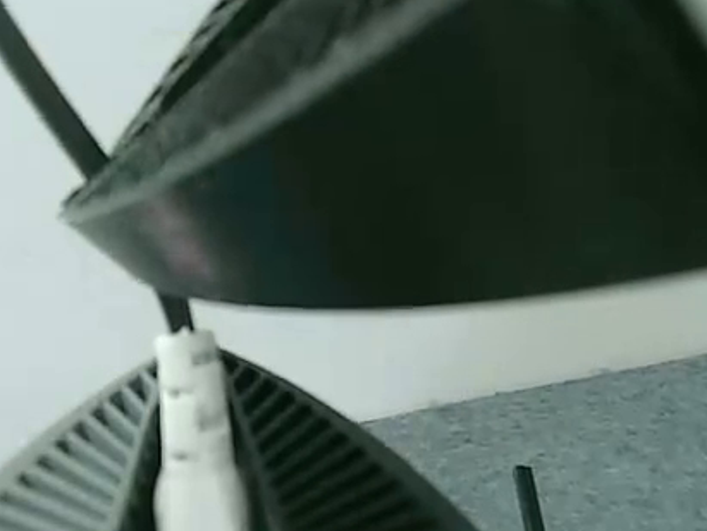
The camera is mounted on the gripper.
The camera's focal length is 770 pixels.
> Report the depth difference of pixel x=117, y=129 with respect to the white plug @ x=193, y=475. Measure in inches. Roughly is fine.
around 16 inches
> Who's farther from the camera here, pixel x=384, y=389 or pixel x=295, y=490?
pixel x=384, y=389
> Quick one: depth of pixel x=183, y=521 (inches)? Roughly is fine.
around 4 inches
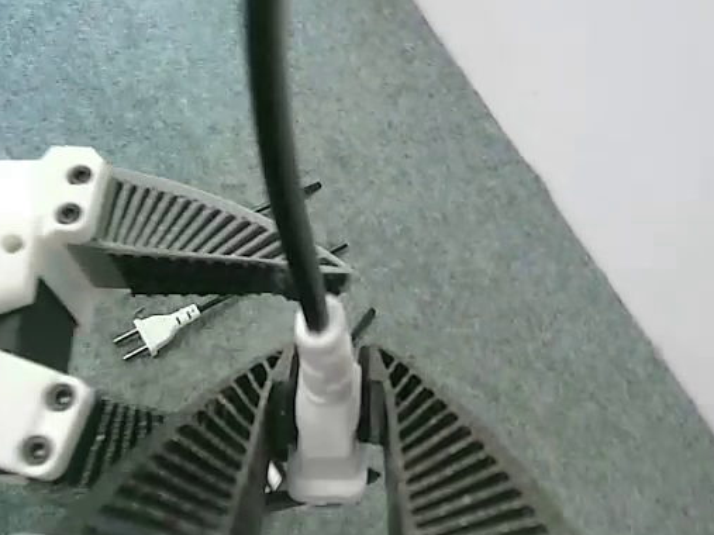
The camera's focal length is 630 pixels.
> Report the depth difference of pixel x=575, y=87 with respect to pixel x=51, y=321. Measure in inches. Roughly is fine.
around 16 inches
> Who's farther from the camera here, the white two-prong plug @ x=321, y=434 or the grey carpet @ x=80, y=35?
the grey carpet
> Quick one: depth of pixel x=290, y=189 (inches)? Roughly is fine.
around 4 inches
